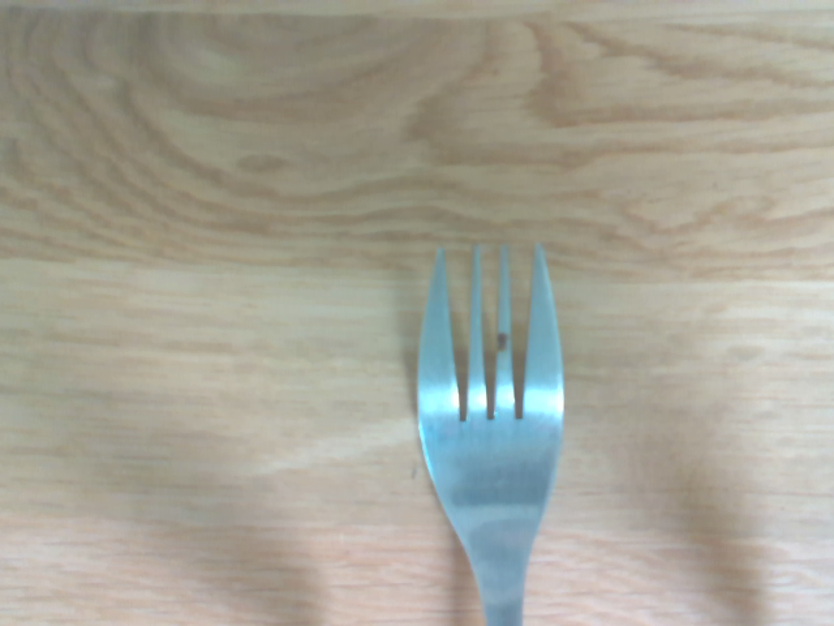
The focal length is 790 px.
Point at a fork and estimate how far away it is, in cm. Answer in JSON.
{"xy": [493, 431], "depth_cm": 16.6}
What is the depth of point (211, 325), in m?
0.17
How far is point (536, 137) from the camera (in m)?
0.17
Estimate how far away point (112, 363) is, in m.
0.17
